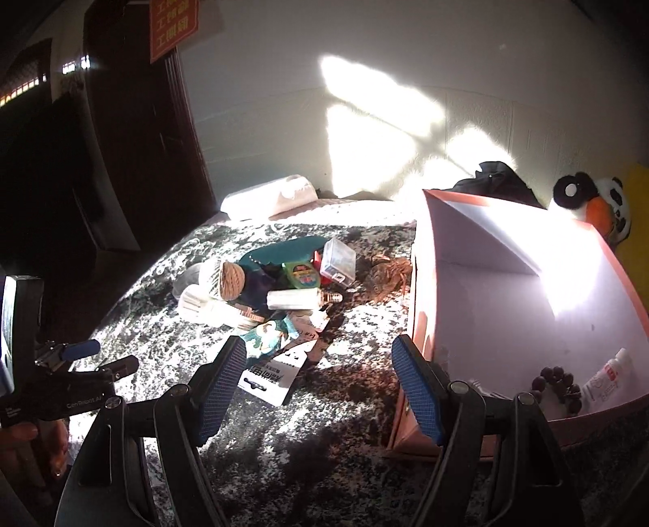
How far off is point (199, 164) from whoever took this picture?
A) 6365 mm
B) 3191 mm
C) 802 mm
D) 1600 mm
C)
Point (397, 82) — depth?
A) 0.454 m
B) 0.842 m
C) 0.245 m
A)
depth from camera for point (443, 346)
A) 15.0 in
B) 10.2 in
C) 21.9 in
B)
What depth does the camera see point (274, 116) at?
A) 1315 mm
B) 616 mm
B)
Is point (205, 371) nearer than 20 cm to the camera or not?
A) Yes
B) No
A)
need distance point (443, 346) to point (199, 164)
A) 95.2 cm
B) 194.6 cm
A)
